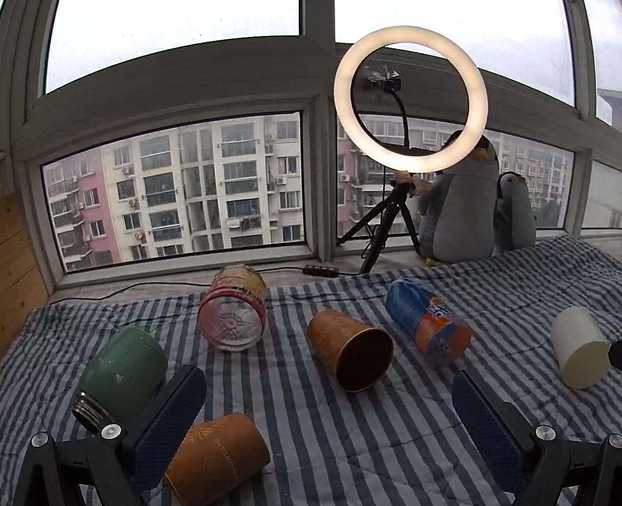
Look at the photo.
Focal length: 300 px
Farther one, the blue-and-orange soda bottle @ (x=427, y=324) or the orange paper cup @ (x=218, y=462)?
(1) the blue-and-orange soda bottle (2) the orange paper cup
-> 1
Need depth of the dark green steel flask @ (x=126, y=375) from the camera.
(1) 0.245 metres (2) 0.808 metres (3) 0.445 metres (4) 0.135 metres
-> 1
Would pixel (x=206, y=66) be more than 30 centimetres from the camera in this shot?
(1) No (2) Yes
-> 2
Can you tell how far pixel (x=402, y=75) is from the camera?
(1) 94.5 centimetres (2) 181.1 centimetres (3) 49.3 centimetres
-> 3
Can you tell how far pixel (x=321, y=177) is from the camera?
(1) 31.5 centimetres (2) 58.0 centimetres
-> 2
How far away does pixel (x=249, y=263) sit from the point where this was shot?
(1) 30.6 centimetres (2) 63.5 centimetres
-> 2
